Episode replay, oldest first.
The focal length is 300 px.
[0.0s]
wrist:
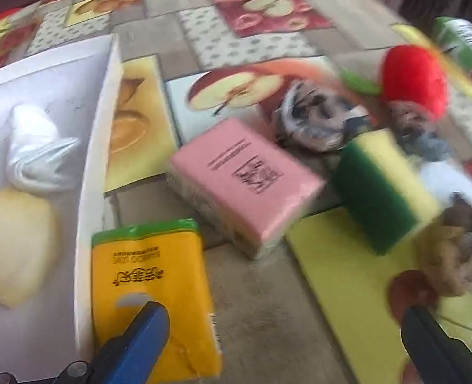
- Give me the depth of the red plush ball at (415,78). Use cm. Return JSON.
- {"estimate_cm": 18.4}
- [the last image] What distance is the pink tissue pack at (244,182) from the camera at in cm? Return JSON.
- {"estimate_cm": 15.2}
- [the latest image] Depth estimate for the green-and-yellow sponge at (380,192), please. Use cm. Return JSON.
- {"estimate_cm": 14.1}
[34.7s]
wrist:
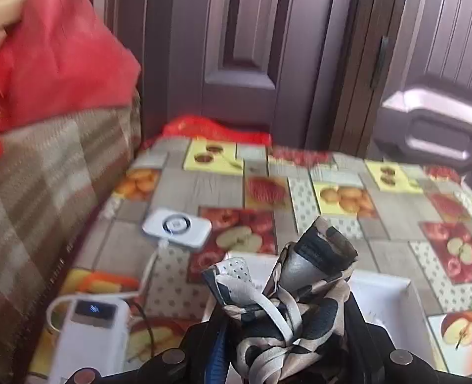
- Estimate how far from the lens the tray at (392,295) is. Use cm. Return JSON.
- {"estimate_cm": 35.0}
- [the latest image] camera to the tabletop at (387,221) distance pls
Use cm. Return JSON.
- {"estimate_cm": 51.5}
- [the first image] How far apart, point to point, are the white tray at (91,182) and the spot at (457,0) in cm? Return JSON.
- {"estimate_cm": 190.1}
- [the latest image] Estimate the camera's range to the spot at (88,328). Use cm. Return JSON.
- {"estimate_cm": 26.4}
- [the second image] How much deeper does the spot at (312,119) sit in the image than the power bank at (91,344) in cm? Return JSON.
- {"estimate_cm": 62.9}
